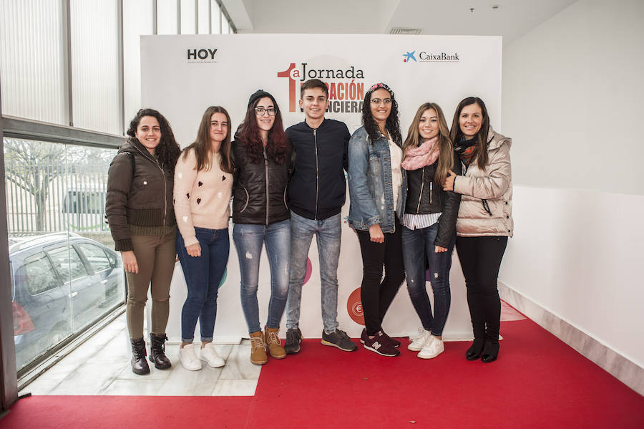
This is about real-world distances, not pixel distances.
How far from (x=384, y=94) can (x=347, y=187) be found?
784mm

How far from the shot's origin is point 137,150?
7.53 ft

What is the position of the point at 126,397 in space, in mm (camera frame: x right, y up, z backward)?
(-1026, -957, -2209)

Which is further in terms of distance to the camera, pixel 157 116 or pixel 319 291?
pixel 319 291

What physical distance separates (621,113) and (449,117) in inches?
118

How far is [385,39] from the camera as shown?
2820 mm

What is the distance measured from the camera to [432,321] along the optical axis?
273 centimetres

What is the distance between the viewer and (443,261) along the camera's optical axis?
101 inches

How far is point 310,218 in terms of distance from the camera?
2.54 metres

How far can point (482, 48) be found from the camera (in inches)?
112

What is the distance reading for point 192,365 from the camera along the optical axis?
2498 mm

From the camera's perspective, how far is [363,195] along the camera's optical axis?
96.9 inches

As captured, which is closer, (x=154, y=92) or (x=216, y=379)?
(x=216, y=379)

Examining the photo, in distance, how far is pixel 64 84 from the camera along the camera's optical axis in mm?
2629

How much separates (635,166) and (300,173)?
3.90 metres

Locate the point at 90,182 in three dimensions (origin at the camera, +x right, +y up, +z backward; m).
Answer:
(-1.79, 0.24, -3.26)

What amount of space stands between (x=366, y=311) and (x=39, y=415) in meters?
1.80

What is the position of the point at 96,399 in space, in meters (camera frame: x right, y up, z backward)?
(-1.17, -0.96, -2.19)

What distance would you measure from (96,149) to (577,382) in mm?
3609

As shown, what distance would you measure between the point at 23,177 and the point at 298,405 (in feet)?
6.62

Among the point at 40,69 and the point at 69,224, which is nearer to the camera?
the point at 40,69
